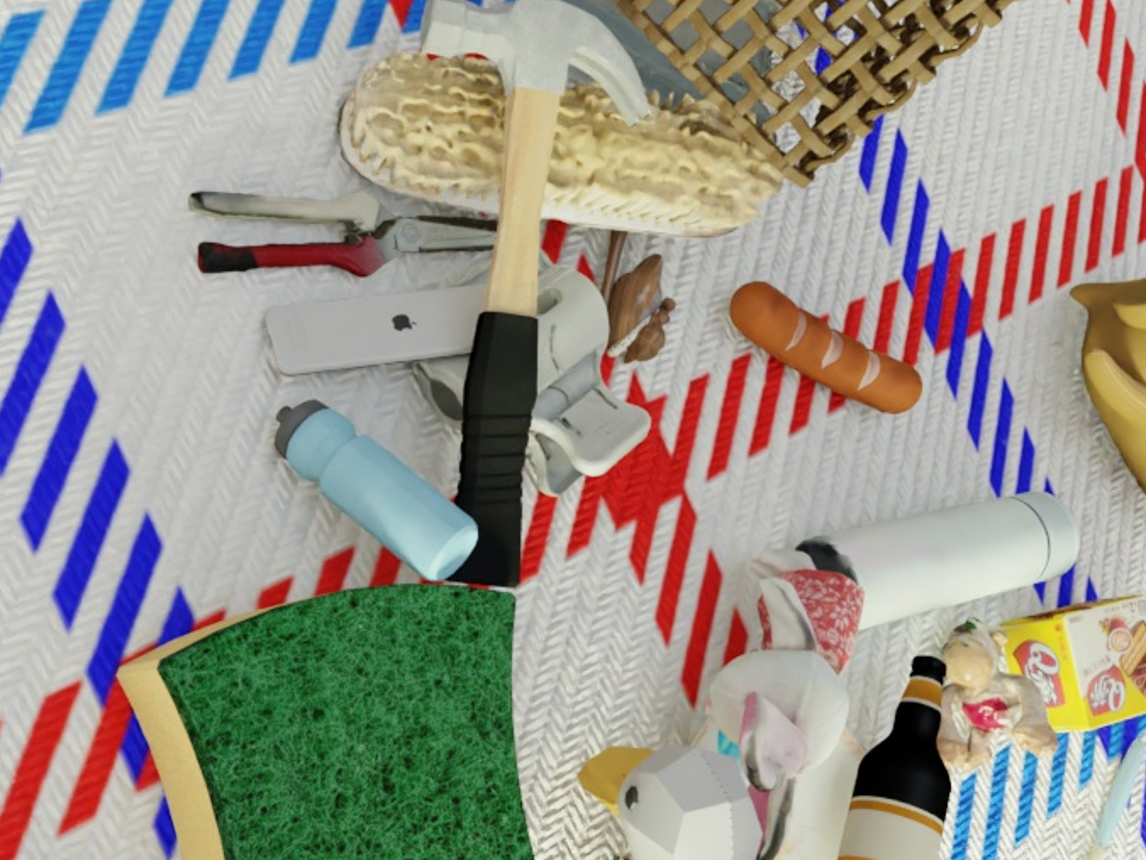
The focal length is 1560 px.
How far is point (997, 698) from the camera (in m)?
1.024
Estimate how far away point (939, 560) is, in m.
1.033
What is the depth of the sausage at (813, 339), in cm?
106.5
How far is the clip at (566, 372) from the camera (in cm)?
92.6
